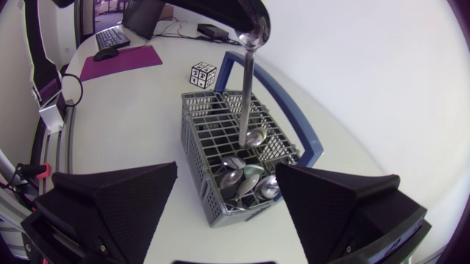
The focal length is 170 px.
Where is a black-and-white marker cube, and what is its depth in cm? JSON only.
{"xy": [203, 73], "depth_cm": 49.5}
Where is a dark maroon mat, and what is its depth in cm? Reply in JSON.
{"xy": [120, 60], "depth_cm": 55.5}
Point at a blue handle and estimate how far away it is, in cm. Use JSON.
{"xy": [291, 111], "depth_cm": 15.5}
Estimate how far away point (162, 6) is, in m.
0.672
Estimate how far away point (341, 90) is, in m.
0.578
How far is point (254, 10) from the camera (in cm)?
8.9
